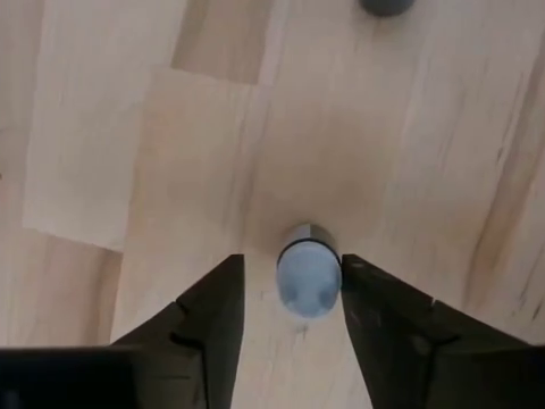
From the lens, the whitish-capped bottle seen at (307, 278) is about 3.8 inches away.
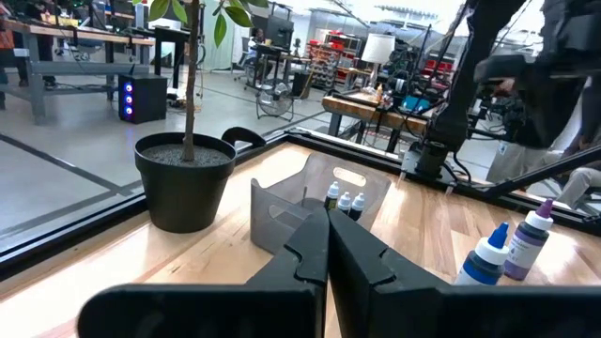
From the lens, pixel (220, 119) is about 126.0 inches away.
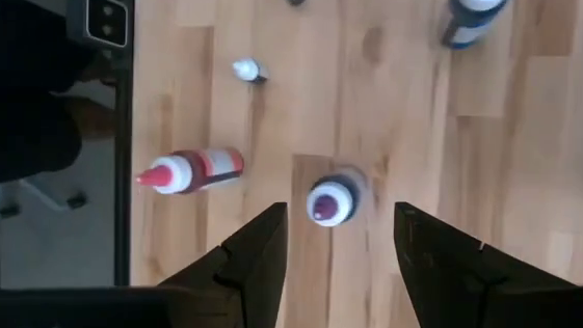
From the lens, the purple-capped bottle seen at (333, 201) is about 8.1 inches away.
